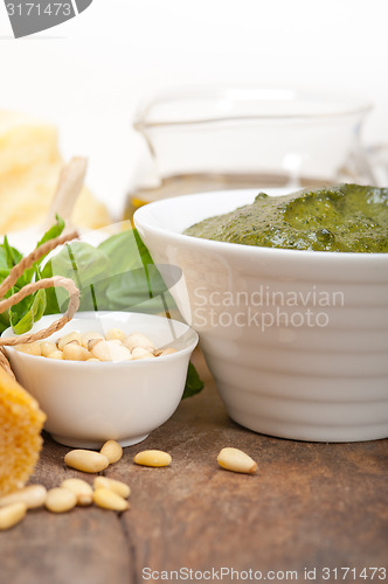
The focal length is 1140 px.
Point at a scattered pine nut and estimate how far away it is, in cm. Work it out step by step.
Pixel: (87, 460)
Endpoints: (64, 457), (108, 464)
Span in the image = √((108 - 64)² + (464 - 457)²) = 45 px
Real span ≈ 1.3 cm
Distance = focal length · real span / span in the image = 1140 · 1.3 / 45 = 32.9 cm
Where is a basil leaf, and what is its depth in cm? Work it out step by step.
Pixel: (80, 273)
Endpoints: (55, 313), (94, 248)
Span in the image = √((94 - 55)² + (313 - 248)²) = 76 px
Real span ≈ 2.6 cm
Distance = focal length · real span / span in the image = 1140 · 2.6 / 76 = 39.0 cm
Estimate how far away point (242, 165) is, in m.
0.523
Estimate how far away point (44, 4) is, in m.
0.540
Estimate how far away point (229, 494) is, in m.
0.329
